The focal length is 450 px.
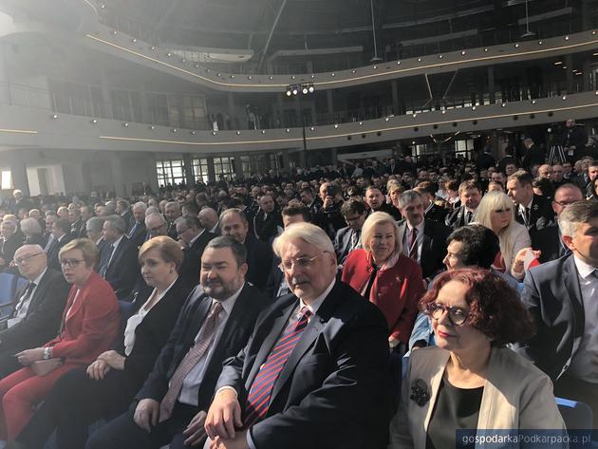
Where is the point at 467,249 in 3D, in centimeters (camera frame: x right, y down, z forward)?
(103, 15, 277)

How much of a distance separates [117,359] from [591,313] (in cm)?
299

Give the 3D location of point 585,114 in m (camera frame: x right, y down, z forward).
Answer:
(17.99, -6.92, 28.52)

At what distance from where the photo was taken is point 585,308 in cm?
237

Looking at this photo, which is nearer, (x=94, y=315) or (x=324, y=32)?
(x=94, y=315)

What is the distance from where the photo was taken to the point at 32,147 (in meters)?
16.3

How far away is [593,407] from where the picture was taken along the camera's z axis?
91.7 inches

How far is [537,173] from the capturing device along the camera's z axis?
845 centimetres

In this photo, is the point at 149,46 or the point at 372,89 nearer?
the point at 149,46

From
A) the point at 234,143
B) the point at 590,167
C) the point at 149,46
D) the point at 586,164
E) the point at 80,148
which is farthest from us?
the point at 234,143

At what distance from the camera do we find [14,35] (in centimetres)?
1597

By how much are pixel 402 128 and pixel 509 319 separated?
31.5 meters

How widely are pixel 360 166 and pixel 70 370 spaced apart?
2187cm

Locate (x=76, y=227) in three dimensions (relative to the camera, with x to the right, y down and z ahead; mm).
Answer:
(-4695, 60, 9570)

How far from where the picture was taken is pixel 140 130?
890 inches

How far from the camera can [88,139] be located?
61.8ft

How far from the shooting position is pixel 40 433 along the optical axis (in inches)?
121

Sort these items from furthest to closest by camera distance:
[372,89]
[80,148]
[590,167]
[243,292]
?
[372,89]
[80,148]
[590,167]
[243,292]

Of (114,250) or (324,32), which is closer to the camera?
(114,250)

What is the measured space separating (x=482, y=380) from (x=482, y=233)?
1.28m

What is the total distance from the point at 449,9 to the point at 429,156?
44.8ft

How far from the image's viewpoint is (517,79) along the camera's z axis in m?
35.0

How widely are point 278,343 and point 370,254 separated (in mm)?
1439
